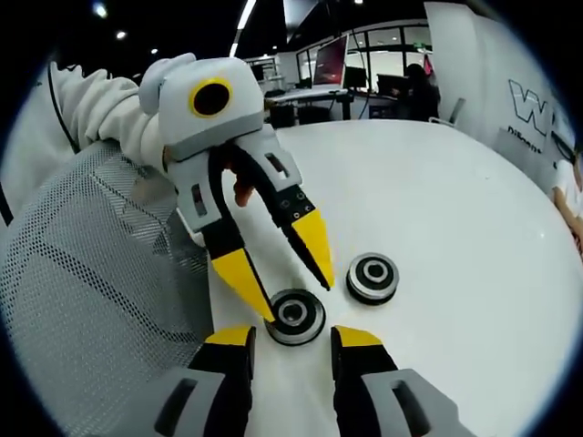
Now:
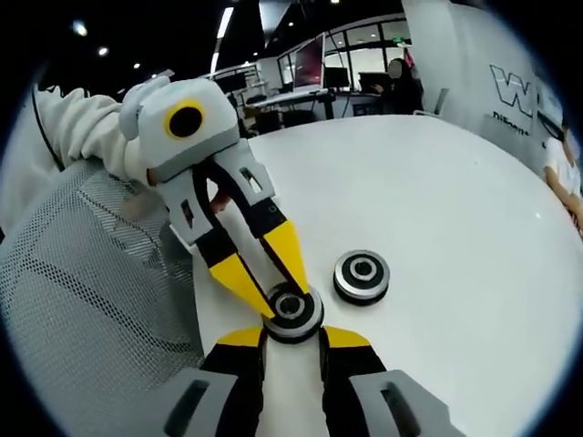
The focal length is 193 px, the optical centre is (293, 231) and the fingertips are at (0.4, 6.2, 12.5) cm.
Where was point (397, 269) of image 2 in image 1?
[407, 272]
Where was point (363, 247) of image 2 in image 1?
[376, 250]
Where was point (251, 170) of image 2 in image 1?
[278, 156]
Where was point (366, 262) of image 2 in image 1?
[379, 265]
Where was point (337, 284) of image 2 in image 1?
[350, 283]
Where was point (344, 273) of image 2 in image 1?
[358, 274]
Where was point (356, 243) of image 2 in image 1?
[369, 246]
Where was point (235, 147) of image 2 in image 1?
[259, 133]
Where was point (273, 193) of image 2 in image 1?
[300, 181]
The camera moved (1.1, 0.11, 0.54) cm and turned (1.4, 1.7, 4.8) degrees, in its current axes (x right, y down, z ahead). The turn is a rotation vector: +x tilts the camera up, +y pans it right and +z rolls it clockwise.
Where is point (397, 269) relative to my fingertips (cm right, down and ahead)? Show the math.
Match in image 1: (407, 272)
Lens distortion: too large to triangulate
Depth ≈ 14.5 cm
Right of the camera ≈ 8.8 cm
Down from the camera ≈ 3.3 cm
Offset = (right, down, depth) − fingertips = (8.8, 3.3, 14.5) − (0.4, 6.2, 12.5) = (8.4, -2.9, 2.0) cm
Between the fingers? no
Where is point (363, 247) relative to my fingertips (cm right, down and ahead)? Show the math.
Match in image 1: (376, 250)
Lens distortion: small
Corrected for the turn = (376, 250) rotated by (-1.4, -1.7, -4.8) degrees = (371, 248)
Shift in x = 371 − 363 = 8 px, too small to triangulate
Depth ≈ 16.9 cm
Right of the camera ≈ 6.5 cm
Down from the camera ≈ 1.4 cm
Offset = (right, down, depth) − fingertips = (6.5, 1.4, 16.9) − (0.4, 6.2, 12.5) = (6.1, -4.8, 4.4) cm
Between the fingers? no
